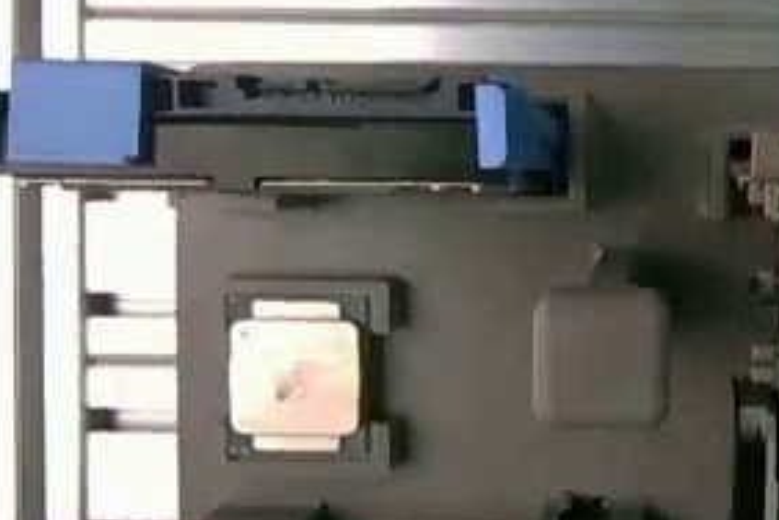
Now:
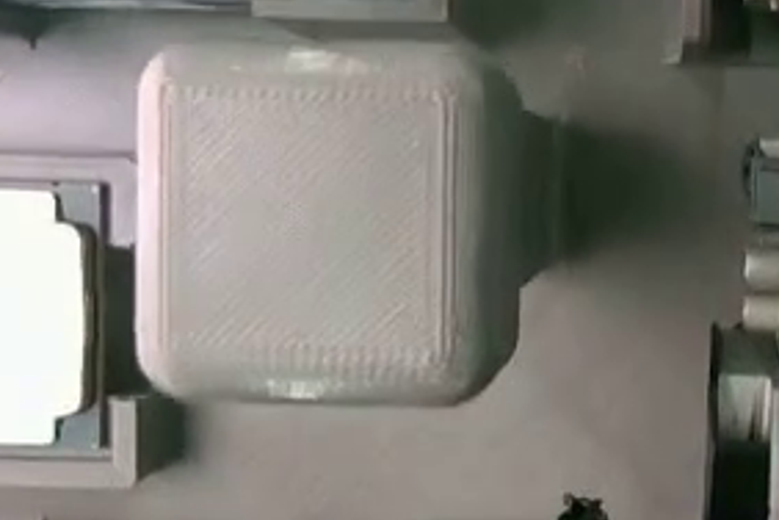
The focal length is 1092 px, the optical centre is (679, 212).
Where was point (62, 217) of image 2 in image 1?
[344, 317]
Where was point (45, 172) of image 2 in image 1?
[329, 290]
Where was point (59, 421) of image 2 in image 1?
[342, 438]
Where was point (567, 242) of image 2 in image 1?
hidden
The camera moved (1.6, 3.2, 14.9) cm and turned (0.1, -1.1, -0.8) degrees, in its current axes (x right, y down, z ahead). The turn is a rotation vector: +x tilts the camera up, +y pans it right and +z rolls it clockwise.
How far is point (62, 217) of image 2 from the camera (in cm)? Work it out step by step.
Same point in image 1: (344, 317)
Lens distortion: too large to triangulate
Depth by eye ≈ 21.0 cm
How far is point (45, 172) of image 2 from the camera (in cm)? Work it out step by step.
Same point in image 1: (329, 290)
Lens distortion: too large to triangulate
Depth by eye ≈ 21.2 cm
